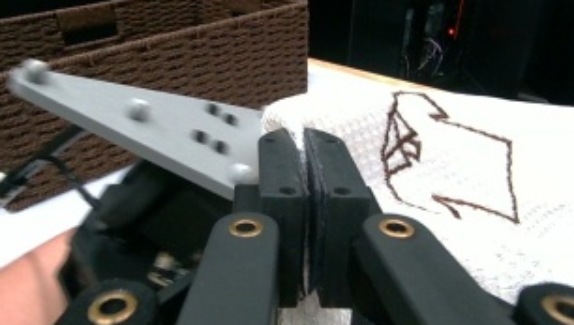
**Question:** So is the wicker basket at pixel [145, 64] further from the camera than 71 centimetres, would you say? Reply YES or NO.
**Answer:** NO.

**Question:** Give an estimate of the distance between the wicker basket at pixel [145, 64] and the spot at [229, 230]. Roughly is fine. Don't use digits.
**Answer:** Thirty-five centimetres.

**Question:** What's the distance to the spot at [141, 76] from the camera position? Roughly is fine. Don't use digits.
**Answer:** Thirty-eight centimetres.

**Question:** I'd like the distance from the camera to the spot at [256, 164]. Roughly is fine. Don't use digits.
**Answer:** Thirteen centimetres.

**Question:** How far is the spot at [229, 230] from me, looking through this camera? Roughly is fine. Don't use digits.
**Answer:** Seven centimetres.

